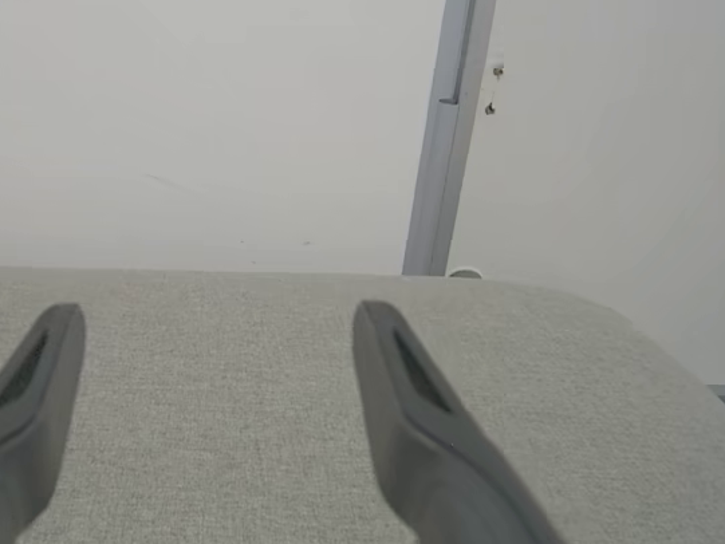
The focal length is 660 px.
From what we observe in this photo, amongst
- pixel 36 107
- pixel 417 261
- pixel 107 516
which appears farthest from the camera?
pixel 417 261

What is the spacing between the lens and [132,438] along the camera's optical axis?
30.6 cm

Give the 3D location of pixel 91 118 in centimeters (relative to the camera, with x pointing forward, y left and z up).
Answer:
(56.1, 24.3, 13.8)

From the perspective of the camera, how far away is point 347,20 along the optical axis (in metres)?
0.581

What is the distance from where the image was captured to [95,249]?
0.621 m

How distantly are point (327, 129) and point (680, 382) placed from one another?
1.104ft

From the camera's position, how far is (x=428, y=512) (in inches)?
3.29

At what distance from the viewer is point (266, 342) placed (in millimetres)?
400

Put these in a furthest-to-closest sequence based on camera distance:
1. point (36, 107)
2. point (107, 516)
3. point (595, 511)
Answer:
point (36, 107)
point (595, 511)
point (107, 516)

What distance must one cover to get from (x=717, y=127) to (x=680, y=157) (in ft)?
0.146

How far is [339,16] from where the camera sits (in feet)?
1.895

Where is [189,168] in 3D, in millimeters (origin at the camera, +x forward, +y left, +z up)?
(607, 161, 97)

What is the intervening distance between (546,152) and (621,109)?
0.266 ft

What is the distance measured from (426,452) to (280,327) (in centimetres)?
34.3

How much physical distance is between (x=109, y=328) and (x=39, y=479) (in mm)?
323

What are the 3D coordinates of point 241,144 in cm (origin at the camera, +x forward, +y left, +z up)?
(60.9, 11.1, 11.9)

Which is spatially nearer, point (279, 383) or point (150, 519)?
point (150, 519)

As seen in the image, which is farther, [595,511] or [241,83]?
[241,83]

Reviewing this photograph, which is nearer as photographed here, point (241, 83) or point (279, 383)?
point (279, 383)

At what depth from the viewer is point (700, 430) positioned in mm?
413

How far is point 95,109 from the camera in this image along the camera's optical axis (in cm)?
55.9

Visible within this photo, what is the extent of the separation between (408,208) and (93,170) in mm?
311

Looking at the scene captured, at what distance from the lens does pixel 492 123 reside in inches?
27.56
